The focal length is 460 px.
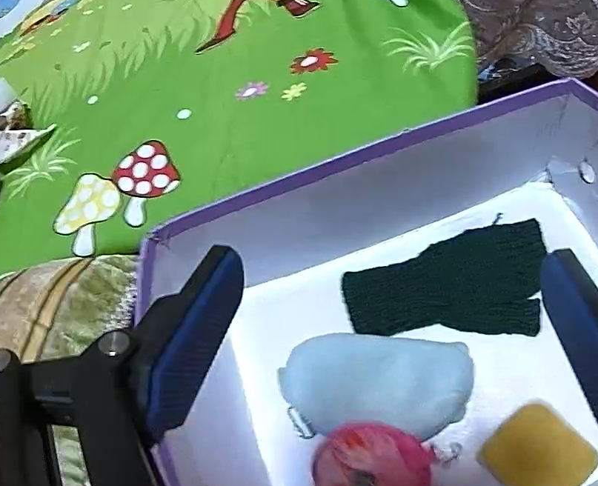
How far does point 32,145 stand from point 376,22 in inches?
13.11

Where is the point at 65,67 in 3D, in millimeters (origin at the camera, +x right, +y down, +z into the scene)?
(-270, -172, 436)

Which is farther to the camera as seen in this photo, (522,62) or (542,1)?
(522,62)

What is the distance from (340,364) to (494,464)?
0.12m

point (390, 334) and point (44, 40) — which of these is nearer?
point (390, 334)

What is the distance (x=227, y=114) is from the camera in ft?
1.05

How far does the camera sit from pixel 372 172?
276 mm

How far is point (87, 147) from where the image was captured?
351mm

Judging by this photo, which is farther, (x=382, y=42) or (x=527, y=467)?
(x=382, y=42)

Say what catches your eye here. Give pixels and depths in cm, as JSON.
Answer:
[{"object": "light blue pouch", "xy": [378, 378], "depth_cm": 28.1}, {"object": "yellow sponge", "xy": [539, 455], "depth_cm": 23.6}, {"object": "pink ball", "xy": [370, 474], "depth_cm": 25.4}]

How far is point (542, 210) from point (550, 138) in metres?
0.06

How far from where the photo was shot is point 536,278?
297 mm

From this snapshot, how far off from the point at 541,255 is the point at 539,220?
0.110ft

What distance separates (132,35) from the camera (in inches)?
16.75

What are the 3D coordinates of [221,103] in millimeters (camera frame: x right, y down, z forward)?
(-60, -101, 329)

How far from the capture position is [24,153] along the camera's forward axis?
37.6 cm

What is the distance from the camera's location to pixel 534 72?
889 mm

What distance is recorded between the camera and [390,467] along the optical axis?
25.2cm
